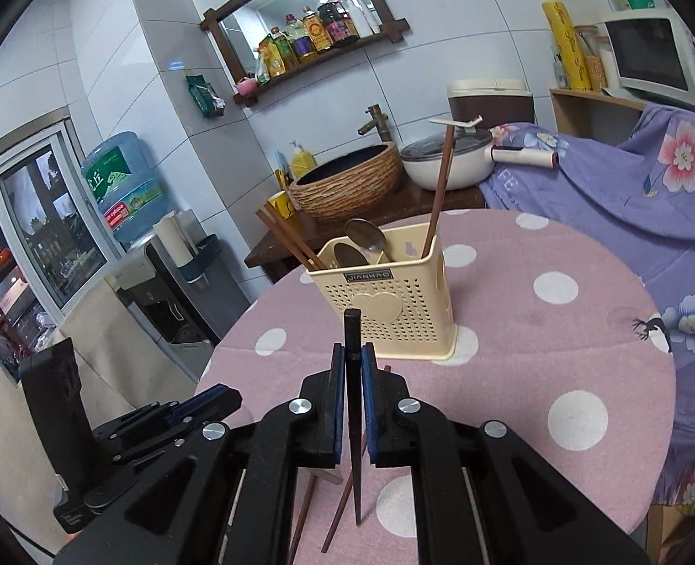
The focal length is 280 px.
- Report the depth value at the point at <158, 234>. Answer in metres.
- Around 0.735 metres.
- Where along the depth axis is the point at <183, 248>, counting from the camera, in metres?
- About 0.777 metres.
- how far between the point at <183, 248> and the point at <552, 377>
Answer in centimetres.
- Straight line: 94.6 centimetres.
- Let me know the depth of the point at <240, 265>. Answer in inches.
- Estimated at 41.2 inches.
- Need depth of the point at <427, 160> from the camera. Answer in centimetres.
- Somewhere near 64.4 centimetres.
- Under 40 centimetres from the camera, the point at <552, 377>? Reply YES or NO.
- YES
